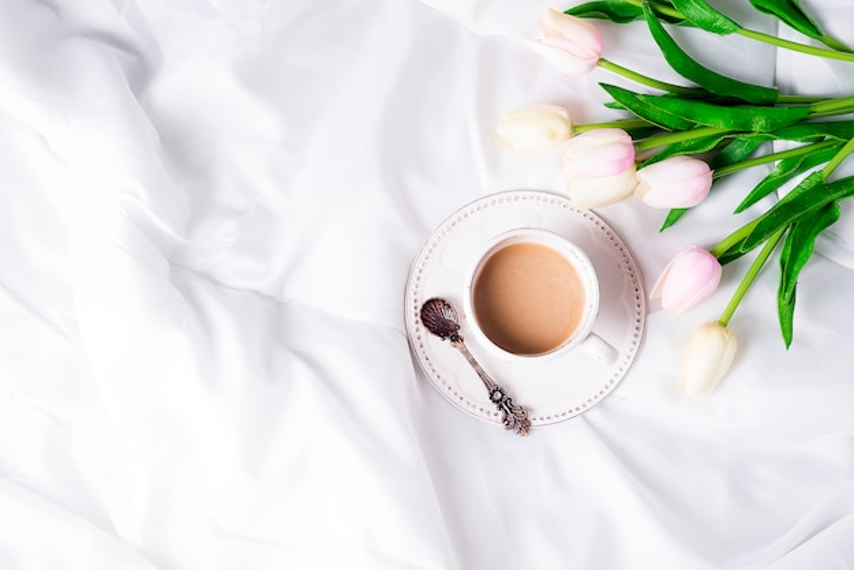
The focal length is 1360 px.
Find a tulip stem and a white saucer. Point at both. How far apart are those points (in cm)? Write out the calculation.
Tulip stem: at (645, 79), depth ≈ 81.6 cm
White saucer: at (525, 377), depth ≈ 88.2 cm
Gap across the image ≈ 19.5 cm
Depth gap = 88.2 - 81.6 = 6.6 cm
Straight-line distance = √(gap across the image² + depth gap²) = √(19.5² + 6.6²) = 20.6 cm
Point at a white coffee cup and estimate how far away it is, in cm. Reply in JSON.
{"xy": [535, 297], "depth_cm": 87.3}
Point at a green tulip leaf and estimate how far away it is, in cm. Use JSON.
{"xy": [727, 113], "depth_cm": 79.2}
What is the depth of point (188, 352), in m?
0.858
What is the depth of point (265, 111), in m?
0.877
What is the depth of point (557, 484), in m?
0.892
